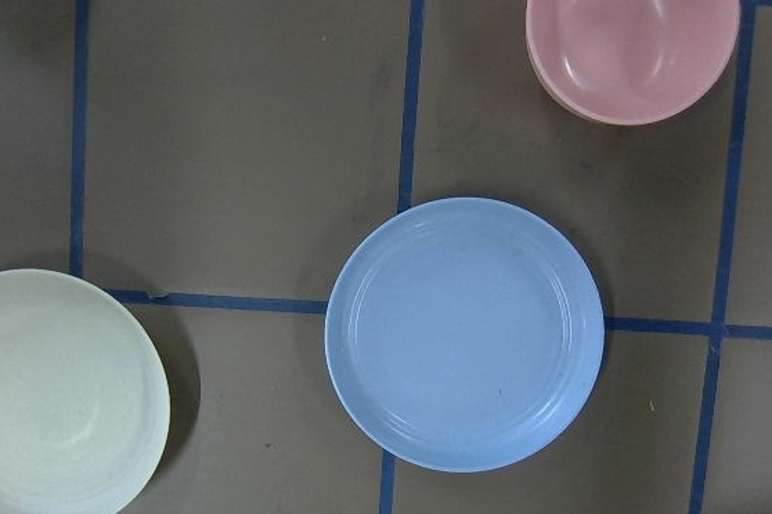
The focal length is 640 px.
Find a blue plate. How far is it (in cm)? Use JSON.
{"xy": [464, 335], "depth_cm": 48.3}
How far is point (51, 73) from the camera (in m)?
0.476
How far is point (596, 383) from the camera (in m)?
0.489
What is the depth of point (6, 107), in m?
0.479
